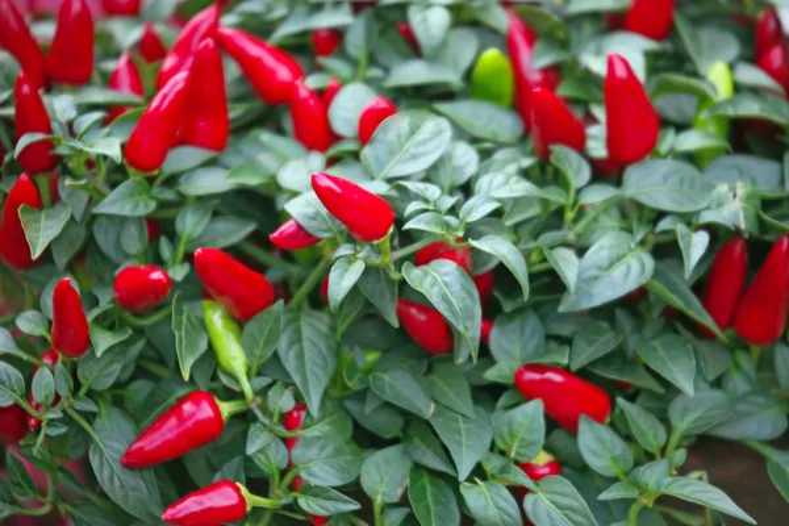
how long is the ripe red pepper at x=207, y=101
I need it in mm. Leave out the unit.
40
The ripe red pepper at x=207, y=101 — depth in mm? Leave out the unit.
482
